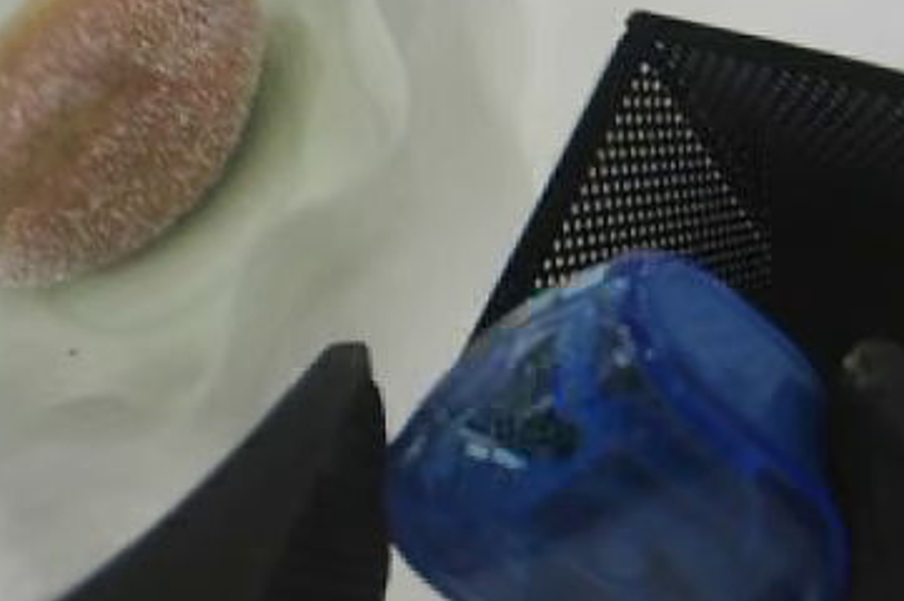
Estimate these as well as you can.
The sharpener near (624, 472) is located 0.02 meters from the end effector's fingertips.
